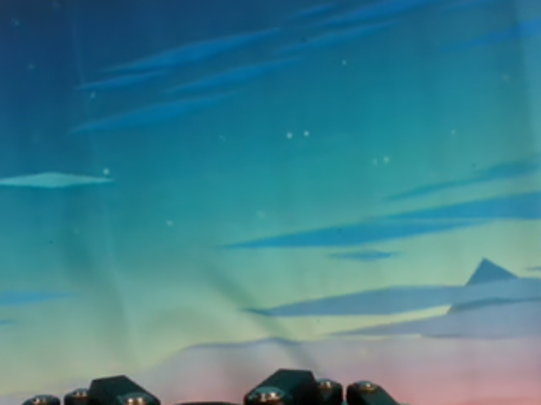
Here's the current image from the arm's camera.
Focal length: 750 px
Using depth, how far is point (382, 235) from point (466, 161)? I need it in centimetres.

5.5 centimetres

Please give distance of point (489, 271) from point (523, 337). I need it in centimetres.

3.8 centimetres

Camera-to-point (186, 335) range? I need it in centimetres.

36.9 centimetres

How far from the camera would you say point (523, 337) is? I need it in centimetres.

39.6 centimetres

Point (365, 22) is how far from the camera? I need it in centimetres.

36.8 centimetres

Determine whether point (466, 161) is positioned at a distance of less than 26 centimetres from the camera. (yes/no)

No

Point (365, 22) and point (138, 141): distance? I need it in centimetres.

12.4 centimetres

